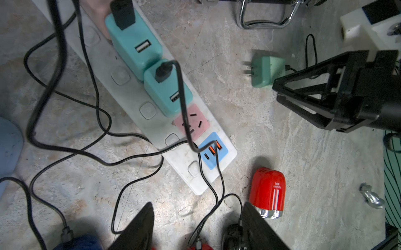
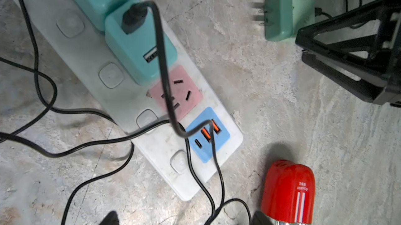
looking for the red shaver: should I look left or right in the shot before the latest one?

right

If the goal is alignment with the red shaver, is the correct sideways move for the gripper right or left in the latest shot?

right

